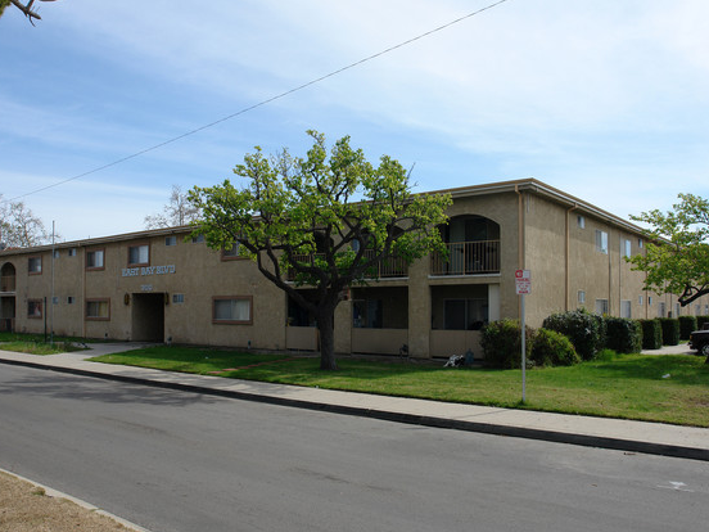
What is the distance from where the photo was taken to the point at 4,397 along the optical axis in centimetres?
1325

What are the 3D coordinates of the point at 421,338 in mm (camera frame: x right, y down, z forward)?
(2324, 2506, 21133)

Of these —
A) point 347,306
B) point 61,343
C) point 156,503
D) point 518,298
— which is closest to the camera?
point 156,503

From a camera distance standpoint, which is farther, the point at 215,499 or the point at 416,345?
the point at 416,345

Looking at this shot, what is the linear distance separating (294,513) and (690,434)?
6780 mm

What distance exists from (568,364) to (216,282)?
15.7 meters

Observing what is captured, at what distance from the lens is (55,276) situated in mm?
37308

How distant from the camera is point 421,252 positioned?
63.7 ft

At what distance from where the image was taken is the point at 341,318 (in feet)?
76.4

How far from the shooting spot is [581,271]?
939 inches

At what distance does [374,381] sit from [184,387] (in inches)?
193

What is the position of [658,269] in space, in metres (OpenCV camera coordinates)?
(9.96, 0.10, 20.32)

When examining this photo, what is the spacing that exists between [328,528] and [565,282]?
18.6 m

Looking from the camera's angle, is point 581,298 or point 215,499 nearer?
point 215,499

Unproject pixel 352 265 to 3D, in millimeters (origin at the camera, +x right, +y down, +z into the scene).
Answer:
(-64, -21, 18960)

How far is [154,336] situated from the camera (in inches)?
1299

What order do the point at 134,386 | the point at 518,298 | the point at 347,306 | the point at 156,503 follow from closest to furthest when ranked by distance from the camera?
the point at 156,503 < the point at 134,386 < the point at 518,298 < the point at 347,306

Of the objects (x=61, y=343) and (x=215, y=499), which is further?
(x=61, y=343)

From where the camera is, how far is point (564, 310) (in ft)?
72.3

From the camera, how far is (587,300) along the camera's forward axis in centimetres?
2431

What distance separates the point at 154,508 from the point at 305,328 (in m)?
18.3

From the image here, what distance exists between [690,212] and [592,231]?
226 inches

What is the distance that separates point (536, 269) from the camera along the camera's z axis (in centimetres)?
2020
